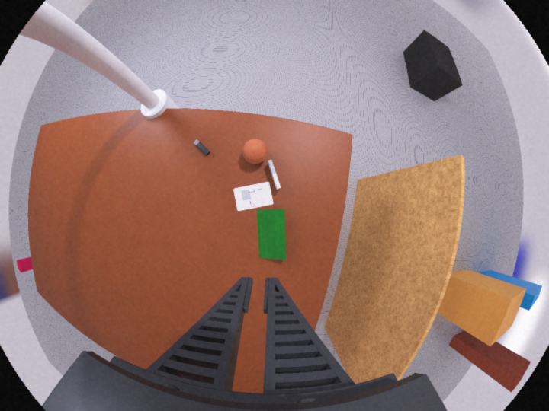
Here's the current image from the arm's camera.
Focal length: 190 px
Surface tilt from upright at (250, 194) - 90 deg
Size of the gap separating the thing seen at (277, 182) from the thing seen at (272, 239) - 46 mm
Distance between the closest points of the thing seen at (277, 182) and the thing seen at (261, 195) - 11 mm
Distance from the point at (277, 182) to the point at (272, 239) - 130 mm
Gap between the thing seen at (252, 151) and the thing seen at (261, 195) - 48 mm
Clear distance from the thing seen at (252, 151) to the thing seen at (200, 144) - 85 mm
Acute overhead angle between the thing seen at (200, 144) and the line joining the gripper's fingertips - 44 deg
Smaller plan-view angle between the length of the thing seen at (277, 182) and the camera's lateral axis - 72 deg
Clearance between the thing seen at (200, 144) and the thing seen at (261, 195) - 108 mm
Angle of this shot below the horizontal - 87 deg
